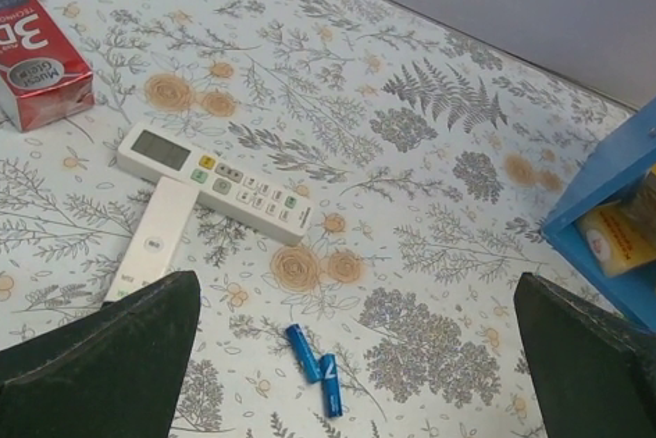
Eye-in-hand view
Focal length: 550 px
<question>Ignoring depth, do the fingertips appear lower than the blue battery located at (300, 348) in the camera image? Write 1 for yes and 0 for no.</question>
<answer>0</answer>
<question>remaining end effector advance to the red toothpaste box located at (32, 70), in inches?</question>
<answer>9.1</answer>
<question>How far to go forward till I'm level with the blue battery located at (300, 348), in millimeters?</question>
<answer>95</answer>
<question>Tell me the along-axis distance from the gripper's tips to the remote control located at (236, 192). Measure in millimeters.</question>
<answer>195</answer>
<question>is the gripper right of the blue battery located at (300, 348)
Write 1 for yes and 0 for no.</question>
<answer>1</answer>
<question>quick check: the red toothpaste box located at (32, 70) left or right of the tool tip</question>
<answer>left</answer>
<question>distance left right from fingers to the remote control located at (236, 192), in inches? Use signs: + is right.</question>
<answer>-3.7</answer>
